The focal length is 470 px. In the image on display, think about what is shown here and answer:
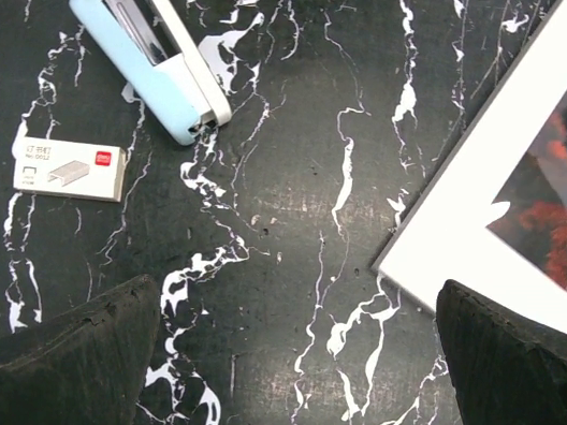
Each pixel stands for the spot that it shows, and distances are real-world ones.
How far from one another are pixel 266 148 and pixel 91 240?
0.396ft

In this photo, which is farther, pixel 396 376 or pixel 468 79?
pixel 468 79

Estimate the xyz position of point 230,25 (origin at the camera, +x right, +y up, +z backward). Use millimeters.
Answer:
(-34, 120, -304)

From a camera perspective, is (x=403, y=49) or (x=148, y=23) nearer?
(x=148, y=23)

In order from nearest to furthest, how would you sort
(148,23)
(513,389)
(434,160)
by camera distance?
1. (513,389)
2. (148,23)
3. (434,160)

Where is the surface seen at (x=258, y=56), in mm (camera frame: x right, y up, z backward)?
(-16, 100, -304)

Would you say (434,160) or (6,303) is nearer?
(6,303)

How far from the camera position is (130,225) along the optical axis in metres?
0.29

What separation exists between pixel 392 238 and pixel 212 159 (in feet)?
0.41

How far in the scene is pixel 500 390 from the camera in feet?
0.32

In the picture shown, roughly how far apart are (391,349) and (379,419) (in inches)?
1.78

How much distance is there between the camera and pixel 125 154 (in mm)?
289

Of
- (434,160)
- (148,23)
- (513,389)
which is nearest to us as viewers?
(513,389)

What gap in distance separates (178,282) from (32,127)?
0.13 metres

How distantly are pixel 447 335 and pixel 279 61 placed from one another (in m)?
0.22

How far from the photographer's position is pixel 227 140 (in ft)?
0.97

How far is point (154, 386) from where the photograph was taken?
279 millimetres

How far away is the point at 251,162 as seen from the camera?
29.7 cm

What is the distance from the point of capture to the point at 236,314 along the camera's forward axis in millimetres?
288

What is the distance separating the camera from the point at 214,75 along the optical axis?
0.30 metres

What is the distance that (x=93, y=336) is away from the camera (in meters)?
0.10

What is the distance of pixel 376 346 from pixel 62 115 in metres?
0.24

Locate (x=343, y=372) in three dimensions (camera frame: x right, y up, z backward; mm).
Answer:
(38, -103, -291)
